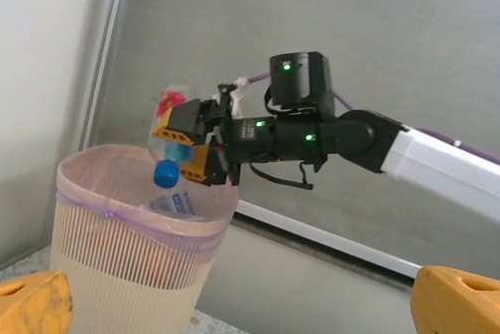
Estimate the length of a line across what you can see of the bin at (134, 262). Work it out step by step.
Physical span ≈ 20.8 cm
Edges: (52, 243), (195, 301)
Apparent span = √((195 - 52)² + (301 - 243)²) = 154 px
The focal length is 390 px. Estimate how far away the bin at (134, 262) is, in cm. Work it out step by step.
Distance from the camera = focal length · physical span / apparent span = 390 · 20.8 / 154 = 52.7 cm
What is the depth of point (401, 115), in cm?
75.1
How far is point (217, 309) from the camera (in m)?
0.919
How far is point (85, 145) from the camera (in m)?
0.874
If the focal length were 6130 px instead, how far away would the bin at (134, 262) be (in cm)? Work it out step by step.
Distance from the camera = focal length · physical span / apparent span = 6130 · 20.8 / 154 = 827.9 cm
